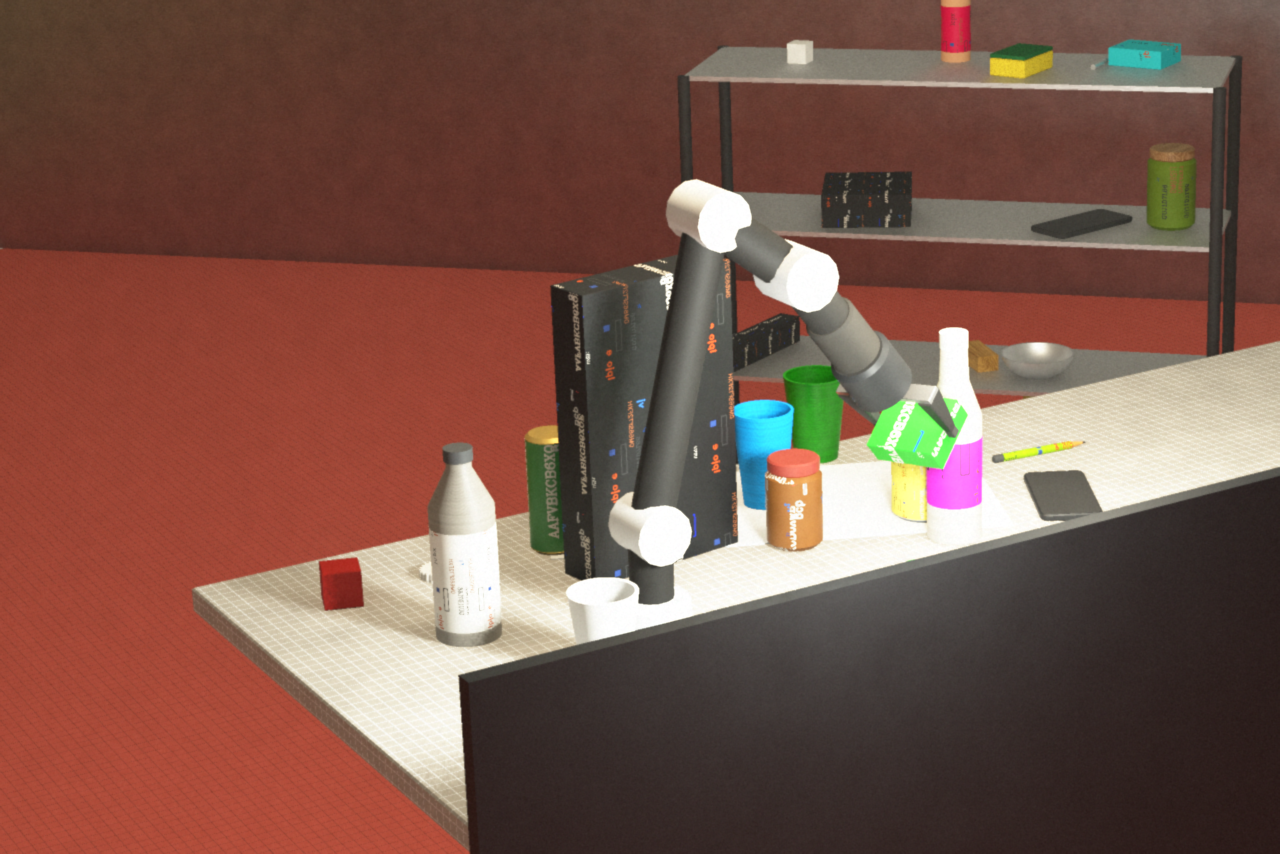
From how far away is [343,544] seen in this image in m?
5.234

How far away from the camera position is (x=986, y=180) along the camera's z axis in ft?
21.520

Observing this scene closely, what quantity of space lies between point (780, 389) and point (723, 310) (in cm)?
298.9

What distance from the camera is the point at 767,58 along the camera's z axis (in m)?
4.473

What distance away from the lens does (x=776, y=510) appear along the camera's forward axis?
306.8cm

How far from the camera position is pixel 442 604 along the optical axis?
2865 millimetres

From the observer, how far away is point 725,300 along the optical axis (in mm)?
3021

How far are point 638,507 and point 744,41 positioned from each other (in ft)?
12.840

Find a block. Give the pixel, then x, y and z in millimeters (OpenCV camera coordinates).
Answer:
[341, 584], at (-311, 164, 2970)

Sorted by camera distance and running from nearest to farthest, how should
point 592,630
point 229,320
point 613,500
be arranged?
point 592,630
point 613,500
point 229,320

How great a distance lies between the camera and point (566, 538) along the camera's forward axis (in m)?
3.028

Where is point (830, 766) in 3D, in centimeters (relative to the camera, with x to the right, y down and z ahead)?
(17.5, 31.2, 262.2)

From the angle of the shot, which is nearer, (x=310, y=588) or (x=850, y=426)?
(x=310, y=588)

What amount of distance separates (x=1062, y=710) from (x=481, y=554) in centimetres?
59.2

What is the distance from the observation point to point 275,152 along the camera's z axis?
7068 millimetres

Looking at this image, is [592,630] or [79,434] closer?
[592,630]

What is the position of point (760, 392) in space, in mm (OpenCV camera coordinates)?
(253, -72, 5991)

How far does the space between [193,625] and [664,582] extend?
218.6 cm
